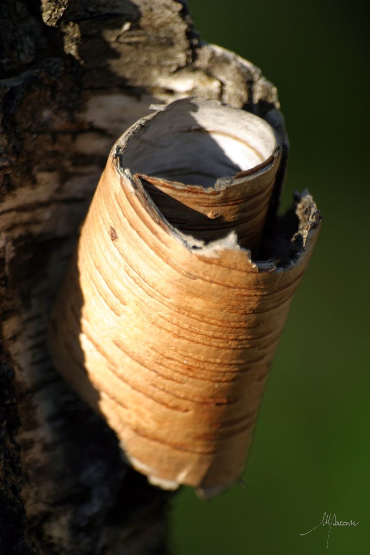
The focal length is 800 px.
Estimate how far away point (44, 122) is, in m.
0.179
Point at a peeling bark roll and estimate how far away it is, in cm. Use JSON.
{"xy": [180, 289], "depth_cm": 15.3}
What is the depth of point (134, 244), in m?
0.155
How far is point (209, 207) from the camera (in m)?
0.159
